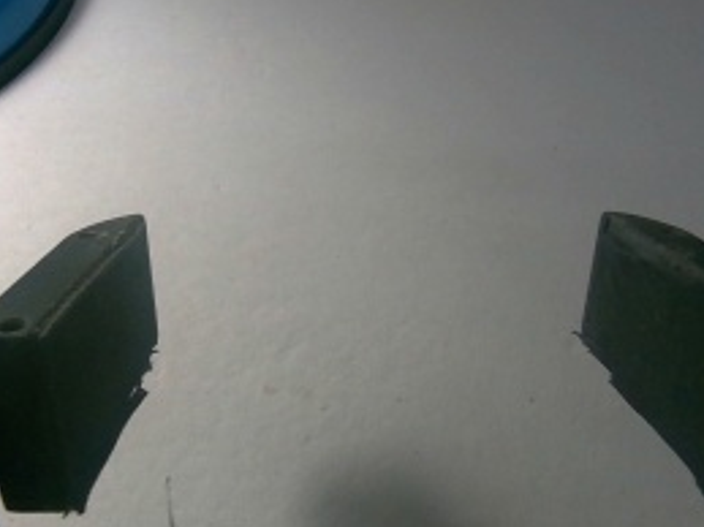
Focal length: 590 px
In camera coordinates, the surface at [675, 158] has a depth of 17 centimetres.
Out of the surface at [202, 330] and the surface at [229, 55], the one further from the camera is the surface at [229, 55].
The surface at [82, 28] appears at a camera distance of 19 centimetres.
